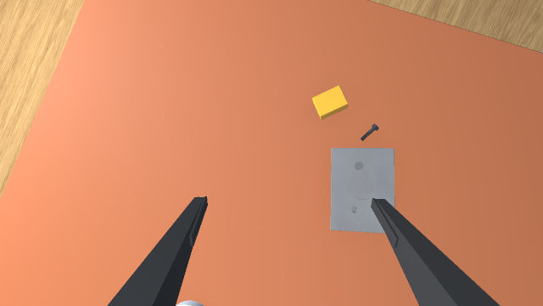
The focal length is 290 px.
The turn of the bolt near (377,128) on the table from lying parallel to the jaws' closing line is 43 deg.
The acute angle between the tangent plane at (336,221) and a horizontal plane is 0 deg.
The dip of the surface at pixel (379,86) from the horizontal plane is 0 deg.
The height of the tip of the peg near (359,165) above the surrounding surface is 2 cm.
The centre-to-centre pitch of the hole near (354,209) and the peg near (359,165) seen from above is 7 cm.
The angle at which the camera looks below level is 78 deg.
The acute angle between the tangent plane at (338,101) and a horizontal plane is 1 deg.
